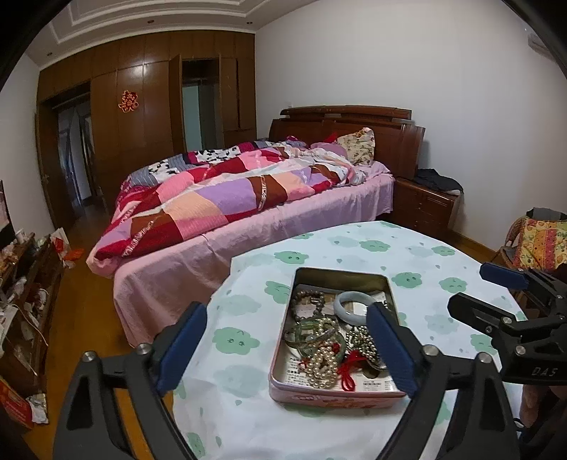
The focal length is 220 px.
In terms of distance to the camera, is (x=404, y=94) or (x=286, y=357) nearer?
(x=286, y=357)

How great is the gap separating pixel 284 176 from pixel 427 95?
5.027ft

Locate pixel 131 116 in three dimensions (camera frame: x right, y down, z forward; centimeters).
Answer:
(-206.5, -171.2, 199.0)

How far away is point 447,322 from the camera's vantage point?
10.43 inches

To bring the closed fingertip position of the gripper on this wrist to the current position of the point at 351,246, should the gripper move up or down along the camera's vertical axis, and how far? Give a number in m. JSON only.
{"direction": "up", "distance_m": 0.030}

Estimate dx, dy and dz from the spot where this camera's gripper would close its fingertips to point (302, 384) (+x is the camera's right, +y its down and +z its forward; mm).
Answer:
(18, 123, 78)

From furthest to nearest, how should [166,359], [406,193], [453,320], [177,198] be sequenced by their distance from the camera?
[406,193], [177,198], [453,320], [166,359]

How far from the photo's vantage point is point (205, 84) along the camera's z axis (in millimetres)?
2763

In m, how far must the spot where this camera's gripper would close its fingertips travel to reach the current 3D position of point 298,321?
0.179

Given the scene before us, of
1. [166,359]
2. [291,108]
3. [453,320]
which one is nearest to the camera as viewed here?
[166,359]

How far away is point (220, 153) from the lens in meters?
1.969

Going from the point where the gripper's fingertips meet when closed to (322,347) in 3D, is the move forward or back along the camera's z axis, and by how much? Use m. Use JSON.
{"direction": "forward", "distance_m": 0.093}

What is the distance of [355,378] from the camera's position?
21.6cm

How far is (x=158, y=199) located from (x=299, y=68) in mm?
2540

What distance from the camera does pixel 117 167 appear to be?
218.4 cm

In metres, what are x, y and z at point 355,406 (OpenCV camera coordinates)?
(0.074, 0.173, 0.175)

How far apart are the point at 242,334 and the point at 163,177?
141.4 centimetres

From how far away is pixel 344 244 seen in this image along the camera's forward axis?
46.6 cm

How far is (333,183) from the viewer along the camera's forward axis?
51.62 inches

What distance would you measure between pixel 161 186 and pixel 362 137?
1.611 meters

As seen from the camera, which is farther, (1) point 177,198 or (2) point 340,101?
(2) point 340,101

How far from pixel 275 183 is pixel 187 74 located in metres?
3.199

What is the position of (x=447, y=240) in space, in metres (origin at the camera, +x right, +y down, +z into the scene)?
(1.357, -0.027, 1.469)

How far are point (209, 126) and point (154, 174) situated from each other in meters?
2.292

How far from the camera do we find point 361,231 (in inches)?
20.07

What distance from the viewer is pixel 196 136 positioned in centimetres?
338.1

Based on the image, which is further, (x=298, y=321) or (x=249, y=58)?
(x=249, y=58)
